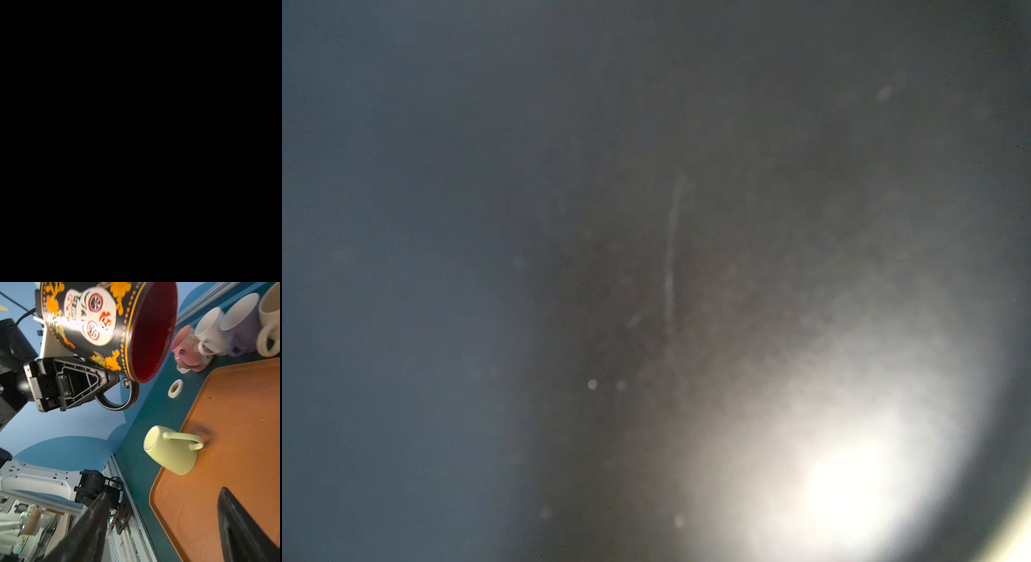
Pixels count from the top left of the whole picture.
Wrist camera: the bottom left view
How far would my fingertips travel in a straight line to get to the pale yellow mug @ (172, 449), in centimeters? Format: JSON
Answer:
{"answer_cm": 23.6}
